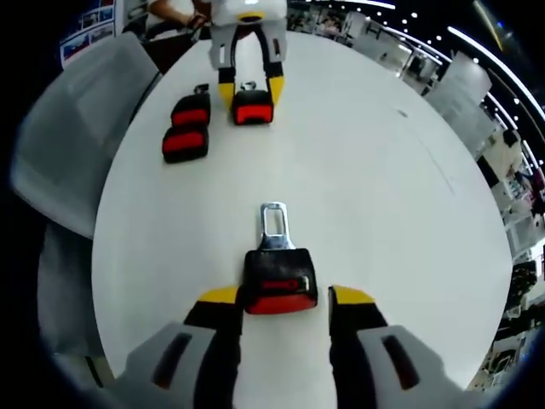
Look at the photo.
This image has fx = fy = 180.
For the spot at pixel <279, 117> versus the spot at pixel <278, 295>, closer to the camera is the spot at pixel <278, 295>.
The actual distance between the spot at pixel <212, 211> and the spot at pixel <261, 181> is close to 5.7 cm.
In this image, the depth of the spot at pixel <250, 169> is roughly 18.3 cm.
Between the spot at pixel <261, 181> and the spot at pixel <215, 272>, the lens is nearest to the spot at pixel <215, 272>.
